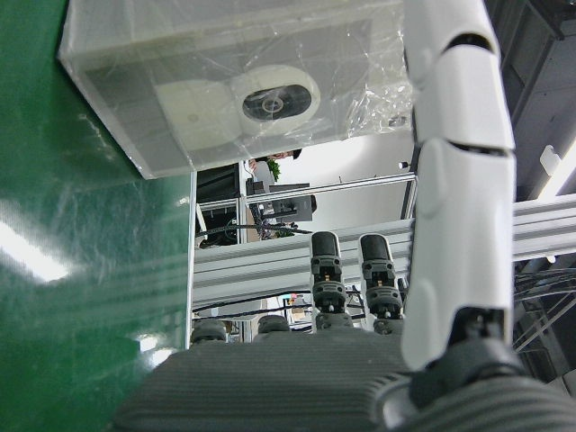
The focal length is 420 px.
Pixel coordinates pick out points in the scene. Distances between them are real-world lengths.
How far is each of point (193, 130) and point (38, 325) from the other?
0.127m

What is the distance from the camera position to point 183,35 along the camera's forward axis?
0.546ft

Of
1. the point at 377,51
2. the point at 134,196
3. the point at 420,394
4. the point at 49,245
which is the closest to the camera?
the point at 420,394

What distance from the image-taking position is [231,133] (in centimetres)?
23.3

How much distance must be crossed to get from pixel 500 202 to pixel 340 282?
0.522 ft

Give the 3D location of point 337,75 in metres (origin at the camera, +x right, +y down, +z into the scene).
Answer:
(0.023, -0.070, 0.204)

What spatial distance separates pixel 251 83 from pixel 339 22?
0.161ft

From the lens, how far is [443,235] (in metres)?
0.078

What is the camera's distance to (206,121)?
220mm

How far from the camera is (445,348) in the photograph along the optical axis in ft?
0.247

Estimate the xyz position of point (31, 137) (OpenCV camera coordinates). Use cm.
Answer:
(-8.5, -2.7, 13.8)

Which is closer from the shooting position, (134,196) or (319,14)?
(319,14)

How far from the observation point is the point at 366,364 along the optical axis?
0.090m

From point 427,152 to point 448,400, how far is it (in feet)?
0.153

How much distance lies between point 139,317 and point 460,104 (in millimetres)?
194

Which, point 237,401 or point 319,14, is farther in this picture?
point 319,14

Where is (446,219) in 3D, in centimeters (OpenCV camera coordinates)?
(3.0, 0.0, 7.8)

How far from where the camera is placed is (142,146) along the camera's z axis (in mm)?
227

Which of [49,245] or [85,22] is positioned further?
[85,22]

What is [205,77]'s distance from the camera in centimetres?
18.9

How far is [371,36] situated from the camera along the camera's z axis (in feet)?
0.603

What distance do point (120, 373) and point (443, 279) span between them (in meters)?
0.163

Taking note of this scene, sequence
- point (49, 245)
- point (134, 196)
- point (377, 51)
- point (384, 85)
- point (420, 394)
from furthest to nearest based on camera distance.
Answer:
point (134, 196) → point (384, 85) → point (377, 51) → point (49, 245) → point (420, 394)
